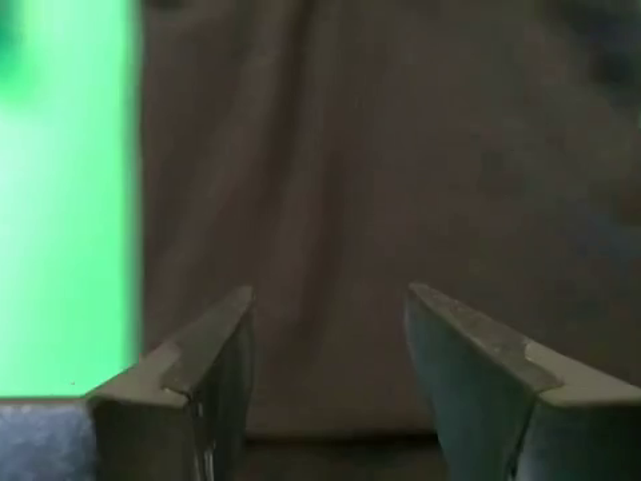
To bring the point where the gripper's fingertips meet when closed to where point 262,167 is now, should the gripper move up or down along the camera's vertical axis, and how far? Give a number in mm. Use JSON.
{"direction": "up", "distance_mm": 57}

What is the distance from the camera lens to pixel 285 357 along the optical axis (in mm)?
194

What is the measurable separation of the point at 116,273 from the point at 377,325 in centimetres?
13.2

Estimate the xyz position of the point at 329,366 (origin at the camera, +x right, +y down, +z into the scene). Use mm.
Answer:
(4, 57, 197)

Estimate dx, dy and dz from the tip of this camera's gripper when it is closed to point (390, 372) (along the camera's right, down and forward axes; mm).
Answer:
(30, 41, 90)

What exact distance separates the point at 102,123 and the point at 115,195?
4.7 cm

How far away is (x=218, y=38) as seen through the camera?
0.828 ft

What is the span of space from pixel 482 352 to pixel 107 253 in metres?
0.196

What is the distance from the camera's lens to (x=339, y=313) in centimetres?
20.7

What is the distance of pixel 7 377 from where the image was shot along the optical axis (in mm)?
193

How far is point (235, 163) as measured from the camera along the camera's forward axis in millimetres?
225

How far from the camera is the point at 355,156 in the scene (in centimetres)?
23.6

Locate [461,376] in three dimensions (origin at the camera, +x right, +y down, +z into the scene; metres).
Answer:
(0.025, 0.025, 0.081)

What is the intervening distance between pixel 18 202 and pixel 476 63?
0.880 ft

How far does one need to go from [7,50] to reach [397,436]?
31.0cm

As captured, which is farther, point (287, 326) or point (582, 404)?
point (287, 326)

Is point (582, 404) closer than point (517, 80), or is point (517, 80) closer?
point (582, 404)

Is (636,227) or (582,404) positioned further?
(636,227)

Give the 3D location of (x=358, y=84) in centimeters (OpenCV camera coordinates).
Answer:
(2.1, -8.9, 25.0)

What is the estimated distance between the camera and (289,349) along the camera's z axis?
0.196 meters

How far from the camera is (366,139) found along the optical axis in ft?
0.788

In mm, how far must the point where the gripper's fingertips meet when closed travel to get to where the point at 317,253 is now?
105

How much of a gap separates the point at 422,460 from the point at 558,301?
10.0 cm

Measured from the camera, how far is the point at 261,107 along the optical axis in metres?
0.234

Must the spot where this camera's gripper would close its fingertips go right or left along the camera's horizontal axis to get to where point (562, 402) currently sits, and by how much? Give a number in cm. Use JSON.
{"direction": "right", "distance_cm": 3.0}
